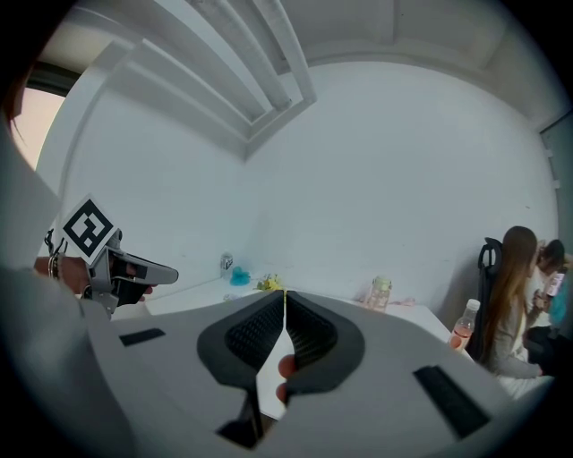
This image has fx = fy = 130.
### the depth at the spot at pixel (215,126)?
653 mm

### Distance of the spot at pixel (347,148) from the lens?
654 mm

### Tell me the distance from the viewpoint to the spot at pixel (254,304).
83 mm

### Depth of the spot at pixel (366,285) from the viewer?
604 mm

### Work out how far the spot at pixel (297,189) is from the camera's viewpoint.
764 mm

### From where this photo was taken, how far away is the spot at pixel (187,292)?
547 mm

